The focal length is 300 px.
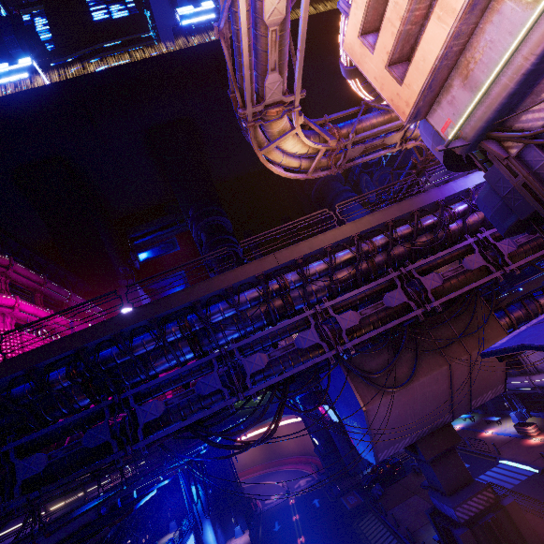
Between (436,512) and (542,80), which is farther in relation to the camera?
(436,512)

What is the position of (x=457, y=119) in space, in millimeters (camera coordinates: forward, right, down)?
(7162, 4387, -3600)

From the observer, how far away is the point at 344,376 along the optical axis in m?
17.1

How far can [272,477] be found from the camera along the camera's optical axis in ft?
197

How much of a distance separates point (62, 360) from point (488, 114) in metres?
16.7

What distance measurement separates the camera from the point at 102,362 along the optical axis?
42.5ft

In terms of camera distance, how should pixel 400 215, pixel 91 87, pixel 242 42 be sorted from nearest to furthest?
pixel 242 42 → pixel 400 215 → pixel 91 87

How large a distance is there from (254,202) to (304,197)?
1800cm

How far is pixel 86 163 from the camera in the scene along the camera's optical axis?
5981cm

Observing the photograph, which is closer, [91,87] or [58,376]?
[58,376]

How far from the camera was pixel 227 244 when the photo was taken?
5124cm

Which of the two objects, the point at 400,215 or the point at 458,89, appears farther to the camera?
the point at 400,215

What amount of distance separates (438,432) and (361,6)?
21.8 metres

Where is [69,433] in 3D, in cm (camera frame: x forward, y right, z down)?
(1300, -887, 708)

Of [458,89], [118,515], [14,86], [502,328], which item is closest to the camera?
[458,89]

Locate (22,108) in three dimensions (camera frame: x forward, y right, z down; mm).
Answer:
(53691, -43918, -28855)

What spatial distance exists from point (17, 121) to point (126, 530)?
65.6 m

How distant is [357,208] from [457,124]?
48.8 m

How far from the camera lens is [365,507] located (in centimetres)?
3045

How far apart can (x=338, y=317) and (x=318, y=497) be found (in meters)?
36.6

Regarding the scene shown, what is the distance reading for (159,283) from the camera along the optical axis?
63011mm

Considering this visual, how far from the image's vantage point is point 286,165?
663 inches

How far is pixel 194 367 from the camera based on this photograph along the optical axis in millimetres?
14081
